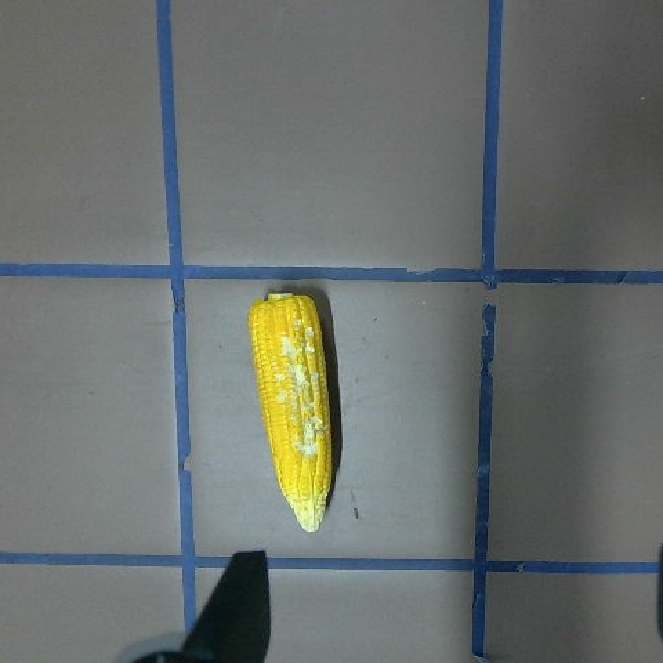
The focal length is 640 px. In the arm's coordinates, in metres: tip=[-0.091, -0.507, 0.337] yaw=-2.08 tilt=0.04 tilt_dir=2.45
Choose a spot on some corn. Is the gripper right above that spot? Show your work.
Corn: pixel (283, 323)
Where the gripper would land: (428, 342)
Offset right in the picture ≈ -0.105 m
Offset up in the picture ≈ 0.020 m
Picture right, in the arm's axes = (cos(yaw), sin(yaw)) = (cos(-2.08), sin(-2.08)) = (-0.487, -0.873)
Picture up, in the arm's axes = (-sin(yaw), cos(yaw)) = (0.873, -0.487)
Move = offset right × picture right + offset up × picture up = -0.105 × (-0.487, -0.873) + 0.020 × (0.873, -0.487) = (0.069, 0.082) m
Goal = tip + move = (-0.091, -0.507) + (0.069, 0.082) = (-0.022, -0.425) m
Distance to move = √(0.069² + 0.082²) = 0.107 m
Lined up (within 0.02 m)? 0.107 ≥ 0.02, so no
